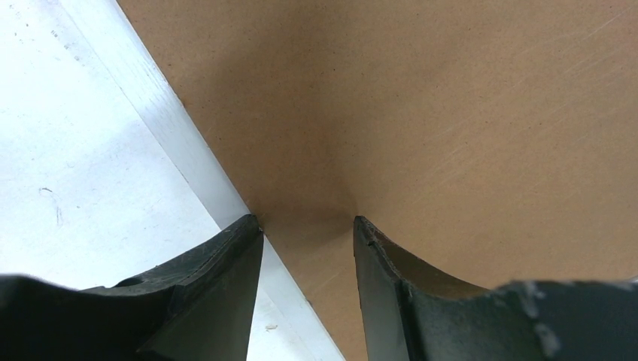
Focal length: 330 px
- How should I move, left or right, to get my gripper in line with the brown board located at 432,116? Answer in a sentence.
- With respect to the fingers, the brown board located at 432,116 is located on the right.
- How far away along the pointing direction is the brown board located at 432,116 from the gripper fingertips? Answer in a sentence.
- Projected onto the approach axis, the distance from the fingertips to the brown board located at 432,116 comes to 1.0 inches.
